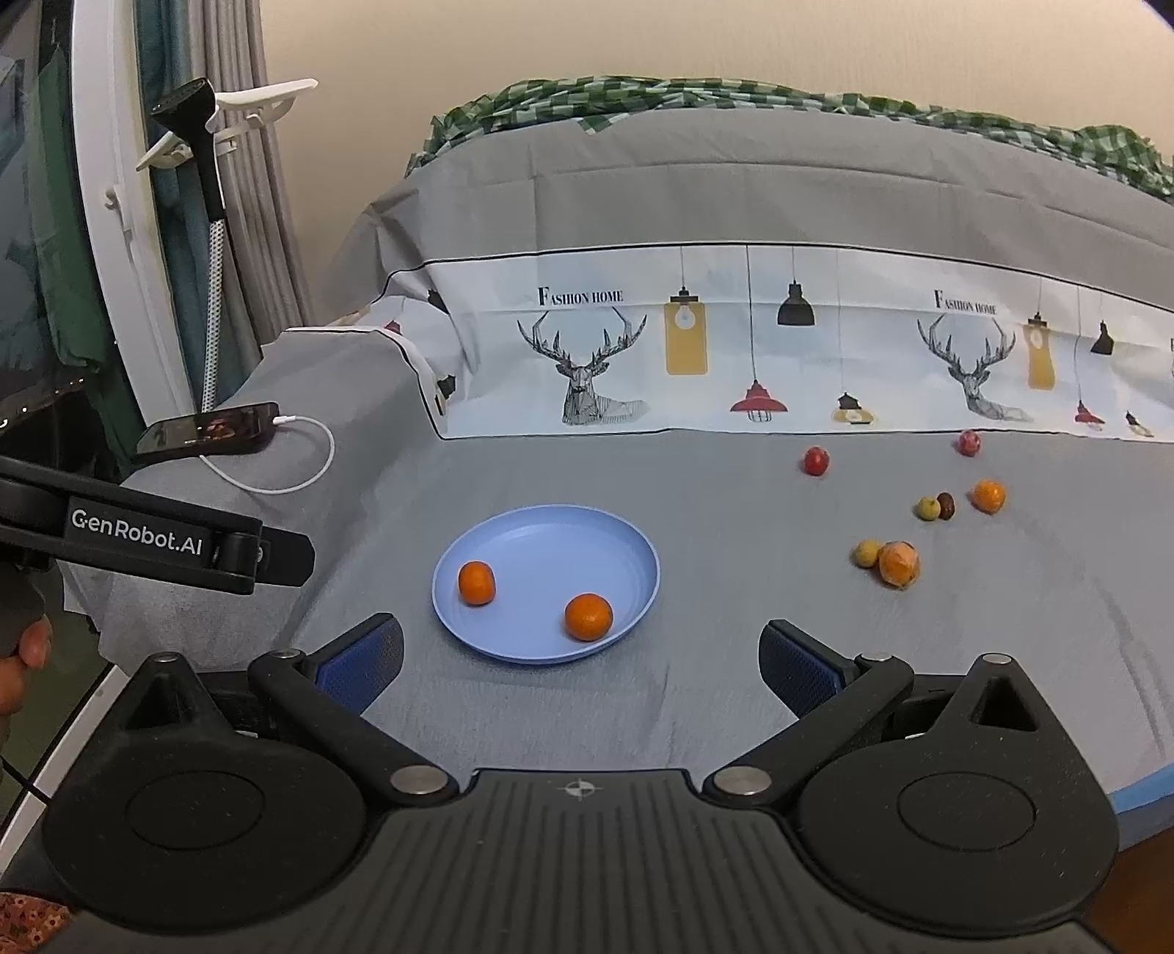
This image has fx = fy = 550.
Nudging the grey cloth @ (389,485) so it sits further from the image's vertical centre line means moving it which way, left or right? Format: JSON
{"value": "left"}

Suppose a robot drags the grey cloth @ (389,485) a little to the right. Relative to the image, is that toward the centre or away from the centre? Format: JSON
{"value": "toward the centre"}

